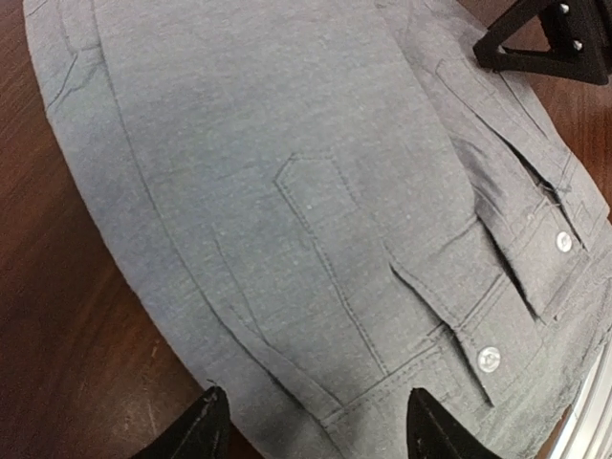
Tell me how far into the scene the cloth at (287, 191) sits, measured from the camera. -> ~13.1 cm
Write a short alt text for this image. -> A grey garment with white buttons lies on a dark wooden surface, with black gripper parts at the edges.
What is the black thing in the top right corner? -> A black angular part with screws
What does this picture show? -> It shows a close view of a folded grey shirt laid on dark brown wood, seen from a camera near a black gripper.
